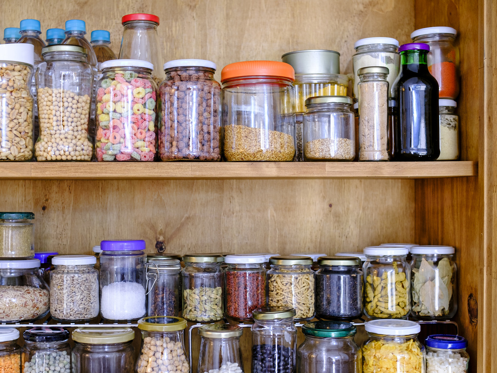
- the jar with orange lid at (258, 110) camera range (m): 1.18
- camera-to-jar of peanuts at (2, 102) distance (m): 1.14
- the dark glass bottle distance from viewpoint (m): 1.18
- Distance (the dark glass bottle at (417, 106), the jar with orange lid at (258, 110)) (m): 0.24
- real distance the jar of colorful cereal loops at (126, 111) to the jar of peanuts at (2, 102) (m): 0.18
- camera-to-jar of colorful cereal loops at (126, 111) distance (m): 1.14
